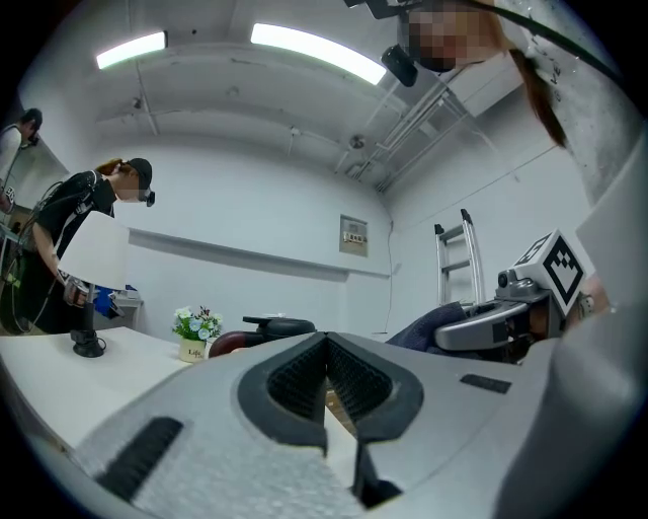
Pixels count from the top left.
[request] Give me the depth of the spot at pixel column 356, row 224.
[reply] 221.8 centimetres
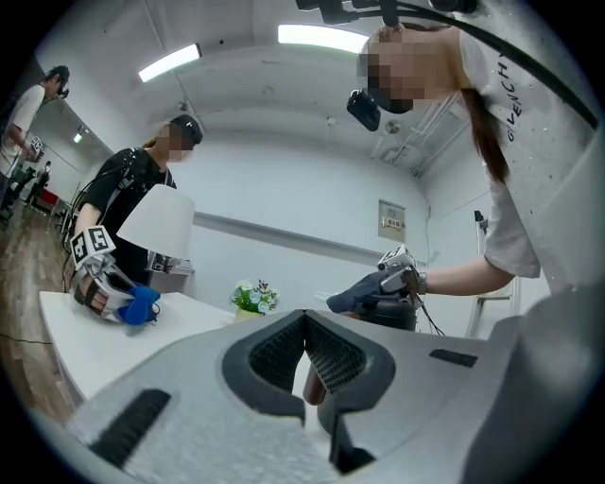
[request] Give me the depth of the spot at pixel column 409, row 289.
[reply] 27.7 centimetres
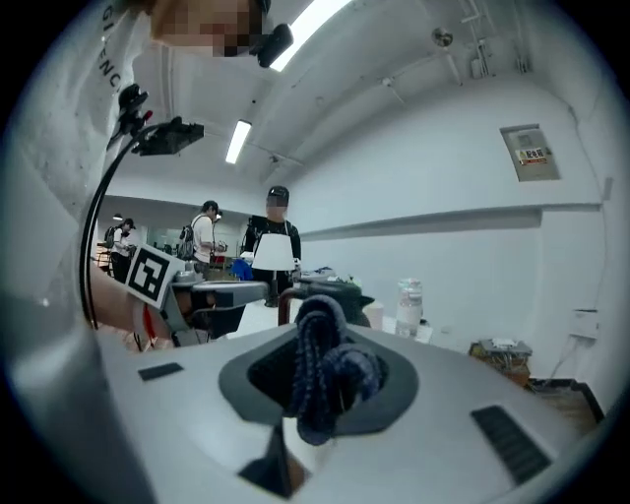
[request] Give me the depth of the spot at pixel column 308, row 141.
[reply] 239.9 centimetres
